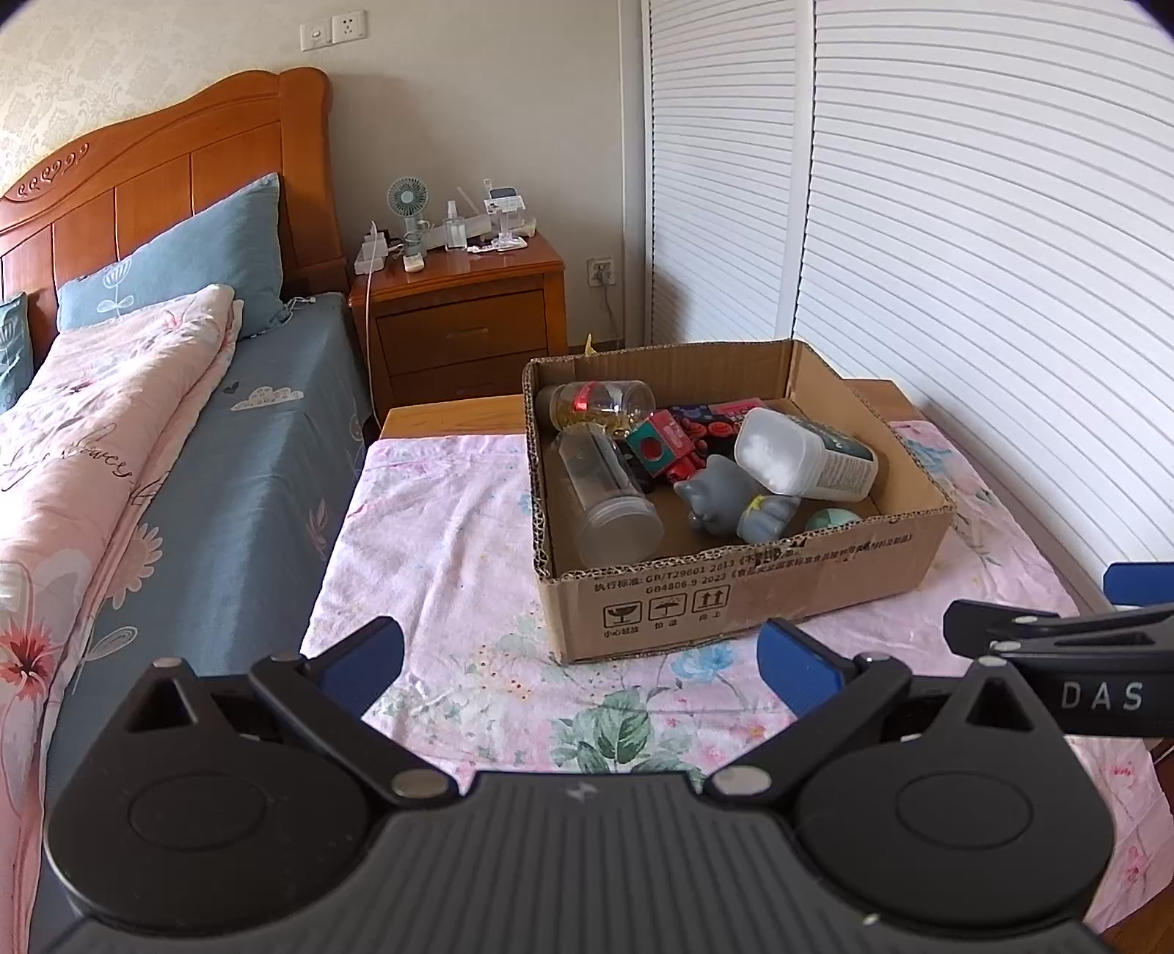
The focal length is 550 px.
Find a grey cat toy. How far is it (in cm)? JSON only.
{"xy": [727, 501], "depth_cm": 32.6}
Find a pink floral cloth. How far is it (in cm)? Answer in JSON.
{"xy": [434, 541], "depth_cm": 38.9}
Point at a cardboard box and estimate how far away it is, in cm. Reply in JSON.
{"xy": [703, 588], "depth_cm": 27.4}
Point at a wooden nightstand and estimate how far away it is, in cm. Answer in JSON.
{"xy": [454, 329], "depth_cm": 114.4}
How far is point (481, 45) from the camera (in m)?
1.03
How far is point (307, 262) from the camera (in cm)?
110.9
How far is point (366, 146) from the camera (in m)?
1.12
